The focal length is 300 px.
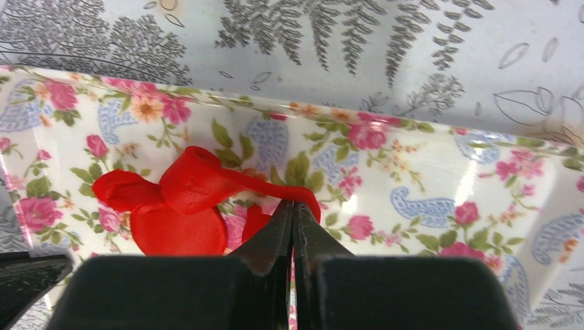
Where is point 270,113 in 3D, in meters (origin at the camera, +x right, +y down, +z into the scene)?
(-0.012, -0.027, 0.146)

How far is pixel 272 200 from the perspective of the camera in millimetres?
163

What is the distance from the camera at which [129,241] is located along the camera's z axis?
192 mm

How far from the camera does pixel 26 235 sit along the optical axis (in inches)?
7.31

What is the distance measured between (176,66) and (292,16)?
0.202ft

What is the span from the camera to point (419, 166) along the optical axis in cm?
14.7

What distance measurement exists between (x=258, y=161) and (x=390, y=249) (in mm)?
88

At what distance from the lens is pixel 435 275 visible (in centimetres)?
3.3

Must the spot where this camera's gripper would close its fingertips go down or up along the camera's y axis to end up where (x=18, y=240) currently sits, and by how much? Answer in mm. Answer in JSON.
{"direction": "down", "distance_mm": 33}

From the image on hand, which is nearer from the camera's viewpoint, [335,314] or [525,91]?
[335,314]

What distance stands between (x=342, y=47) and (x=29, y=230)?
216 mm

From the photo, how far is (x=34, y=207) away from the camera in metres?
0.182

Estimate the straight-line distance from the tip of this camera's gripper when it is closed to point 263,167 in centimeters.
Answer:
2.6

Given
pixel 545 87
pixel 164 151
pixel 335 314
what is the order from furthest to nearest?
pixel 164 151
pixel 545 87
pixel 335 314

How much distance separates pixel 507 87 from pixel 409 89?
0.136 ft

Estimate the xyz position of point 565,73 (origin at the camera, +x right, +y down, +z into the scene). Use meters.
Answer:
(0.114, -0.040, 0.124)

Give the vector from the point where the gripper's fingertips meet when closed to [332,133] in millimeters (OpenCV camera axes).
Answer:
(19, -36, -3)

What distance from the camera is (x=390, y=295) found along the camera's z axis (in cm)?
3.1

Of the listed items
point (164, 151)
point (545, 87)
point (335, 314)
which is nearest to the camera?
point (335, 314)

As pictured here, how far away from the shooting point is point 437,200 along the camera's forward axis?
15.2cm

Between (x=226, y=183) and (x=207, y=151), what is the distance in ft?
0.081

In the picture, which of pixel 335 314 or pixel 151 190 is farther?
pixel 151 190

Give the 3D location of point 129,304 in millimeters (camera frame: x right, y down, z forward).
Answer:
(-17, 14, 31)

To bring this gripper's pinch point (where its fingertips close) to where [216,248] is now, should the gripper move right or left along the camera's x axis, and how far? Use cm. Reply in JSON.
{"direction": "left", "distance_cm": 4.6}

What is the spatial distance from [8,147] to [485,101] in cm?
25.1

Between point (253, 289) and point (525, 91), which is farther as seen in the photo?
point (525, 91)

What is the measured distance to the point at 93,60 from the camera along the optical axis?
151 millimetres
